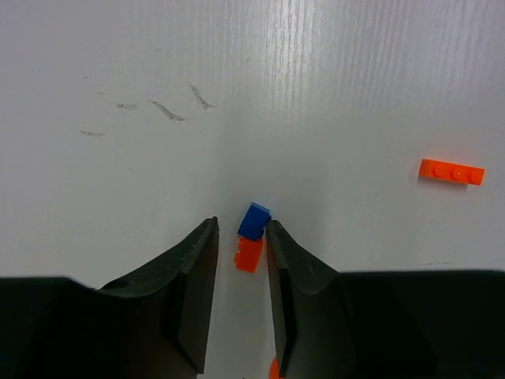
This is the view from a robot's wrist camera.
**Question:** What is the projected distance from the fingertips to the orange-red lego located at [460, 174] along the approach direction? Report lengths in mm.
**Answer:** 10 millimetres in the pointing direction.

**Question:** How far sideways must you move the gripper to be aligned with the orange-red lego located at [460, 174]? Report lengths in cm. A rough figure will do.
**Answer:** 10 centimetres right, roughly.

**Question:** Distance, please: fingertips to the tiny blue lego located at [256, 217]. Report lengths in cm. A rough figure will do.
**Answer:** Distance is 1 centimetre.

